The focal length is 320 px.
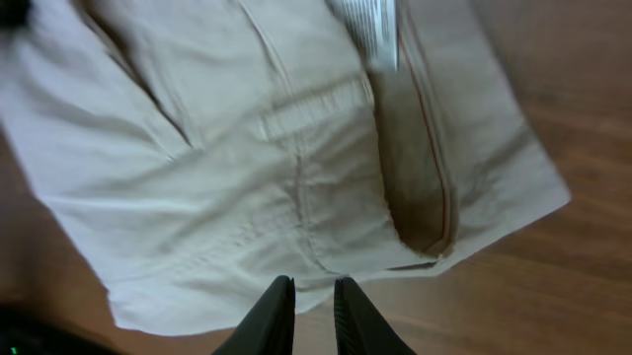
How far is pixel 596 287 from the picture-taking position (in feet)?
0.62

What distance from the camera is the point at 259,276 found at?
0.23 m

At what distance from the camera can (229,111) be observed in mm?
209

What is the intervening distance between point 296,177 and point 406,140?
71mm

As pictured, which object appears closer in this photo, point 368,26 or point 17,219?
point 368,26

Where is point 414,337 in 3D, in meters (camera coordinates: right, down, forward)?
(0.078, 0.124, 0.244)

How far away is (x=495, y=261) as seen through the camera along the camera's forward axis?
0.659 feet

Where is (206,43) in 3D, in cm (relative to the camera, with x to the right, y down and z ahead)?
(-6.6, -8.2, 19.7)

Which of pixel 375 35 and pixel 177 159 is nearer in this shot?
pixel 375 35

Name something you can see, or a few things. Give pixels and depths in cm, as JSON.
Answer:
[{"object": "shorts", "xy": [247, 169], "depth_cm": 21.8}, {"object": "small white label", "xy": [370, 29], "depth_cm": 16.8}]

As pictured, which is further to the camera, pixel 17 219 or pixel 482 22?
pixel 17 219

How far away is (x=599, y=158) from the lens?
0.16m

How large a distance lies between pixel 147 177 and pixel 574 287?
0.30 meters

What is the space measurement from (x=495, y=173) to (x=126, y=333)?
0.40 m

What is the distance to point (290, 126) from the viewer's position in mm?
199

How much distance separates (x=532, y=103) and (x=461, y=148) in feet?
0.13

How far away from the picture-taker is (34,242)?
337 mm

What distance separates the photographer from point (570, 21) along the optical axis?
0.14 m
